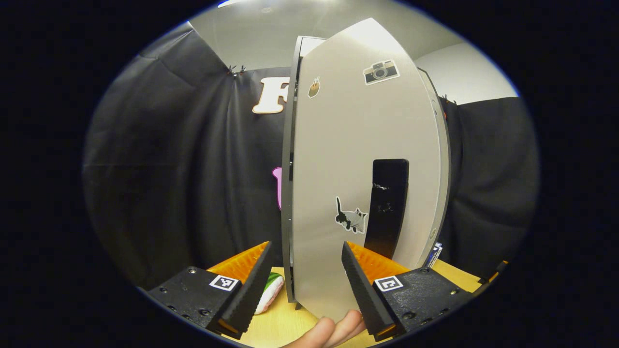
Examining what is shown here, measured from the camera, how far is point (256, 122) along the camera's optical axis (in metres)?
0.669

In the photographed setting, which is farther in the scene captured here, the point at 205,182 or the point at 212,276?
the point at 205,182

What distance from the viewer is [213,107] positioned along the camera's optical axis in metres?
0.574

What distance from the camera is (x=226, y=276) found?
67 mm

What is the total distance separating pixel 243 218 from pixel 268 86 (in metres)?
0.714

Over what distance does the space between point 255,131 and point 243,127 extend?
7.0 centimetres

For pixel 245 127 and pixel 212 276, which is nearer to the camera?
pixel 212 276

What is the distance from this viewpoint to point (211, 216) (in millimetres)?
556

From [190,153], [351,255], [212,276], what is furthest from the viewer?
[190,153]

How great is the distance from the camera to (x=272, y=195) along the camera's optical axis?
0.694 m

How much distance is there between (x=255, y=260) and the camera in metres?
0.097

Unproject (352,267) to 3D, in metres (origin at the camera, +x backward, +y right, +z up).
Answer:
(-0.095, 0.033, -0.081)

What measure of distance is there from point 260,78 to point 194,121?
49.1 centimetres

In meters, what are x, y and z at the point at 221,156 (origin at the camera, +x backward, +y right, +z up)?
(-0.639, -0.413, 0.097)

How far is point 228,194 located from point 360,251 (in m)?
0.688

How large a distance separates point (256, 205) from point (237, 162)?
0.792ft

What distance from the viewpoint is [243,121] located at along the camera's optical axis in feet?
2.174

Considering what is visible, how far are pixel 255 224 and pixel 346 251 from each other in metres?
0.663

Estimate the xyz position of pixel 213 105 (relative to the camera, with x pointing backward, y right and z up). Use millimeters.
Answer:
(-569, -465, 381)

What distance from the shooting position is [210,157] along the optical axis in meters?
0.582

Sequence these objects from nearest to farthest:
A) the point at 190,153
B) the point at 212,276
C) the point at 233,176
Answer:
the point at 212,276 → the point at 190,153 → the point at 233,176

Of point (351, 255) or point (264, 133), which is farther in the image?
point (264, 133)

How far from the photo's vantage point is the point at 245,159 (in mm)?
662
